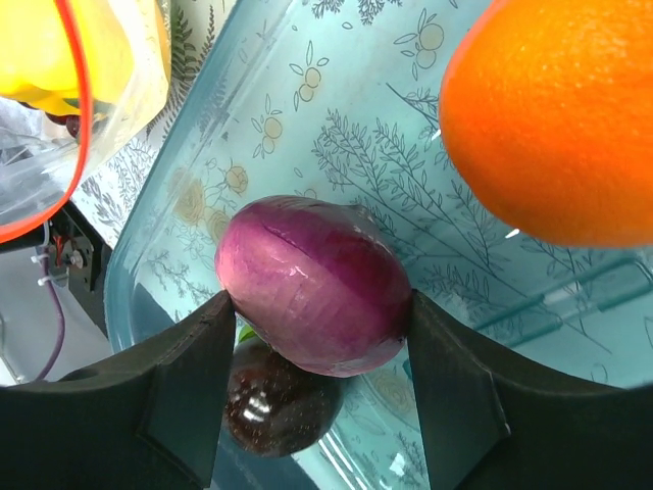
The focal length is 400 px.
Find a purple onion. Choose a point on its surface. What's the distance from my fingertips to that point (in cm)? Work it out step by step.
Where the fingertips would meet: at (323, 301), depth ≈ 14.9 cm
Purple onion: at (307, 267), depth ≈ 12.0 cm
Forward = object depth - fingertip depth = 12.0 - 14.9 = -2.9 cm
Right of the fingertips ≈ -0.4 cm
Down from the fingertips ≈ -1.4 cm
Total distance = √(forward² + right² + down²) = √((-2.9)² + (-0.4)² + (-1.4)²) = 3.2 cm
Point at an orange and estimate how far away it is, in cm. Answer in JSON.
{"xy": [547, 94], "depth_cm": 7.7}
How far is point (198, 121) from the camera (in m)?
0.25
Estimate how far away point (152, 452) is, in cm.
7.4
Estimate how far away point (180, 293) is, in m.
0.32
